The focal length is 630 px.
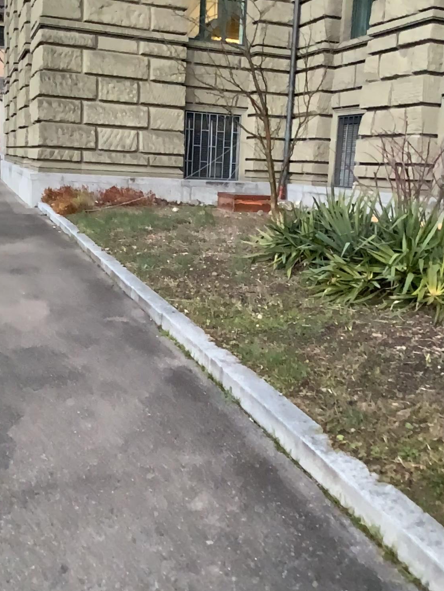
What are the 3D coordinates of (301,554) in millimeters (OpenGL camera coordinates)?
(267, -871, -2160)

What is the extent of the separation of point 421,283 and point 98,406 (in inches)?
112

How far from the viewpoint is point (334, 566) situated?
82.7 inches

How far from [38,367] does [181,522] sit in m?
1.80

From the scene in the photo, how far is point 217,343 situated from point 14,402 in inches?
52.2

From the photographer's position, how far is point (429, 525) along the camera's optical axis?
2.13m

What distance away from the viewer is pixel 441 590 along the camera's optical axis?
74.9 inches

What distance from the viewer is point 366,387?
3.25m

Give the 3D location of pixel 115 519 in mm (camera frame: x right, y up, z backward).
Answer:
(-381, -806, -2329)

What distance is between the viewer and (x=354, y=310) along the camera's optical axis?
4.77m

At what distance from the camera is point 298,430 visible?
2.85 m

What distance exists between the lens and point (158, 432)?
9.94 ft

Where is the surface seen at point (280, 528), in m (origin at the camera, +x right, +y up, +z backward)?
(0.21, -0.84, -2.31)

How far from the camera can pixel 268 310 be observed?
478 cm

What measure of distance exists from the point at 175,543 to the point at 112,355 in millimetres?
2002

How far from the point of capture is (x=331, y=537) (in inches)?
88.8
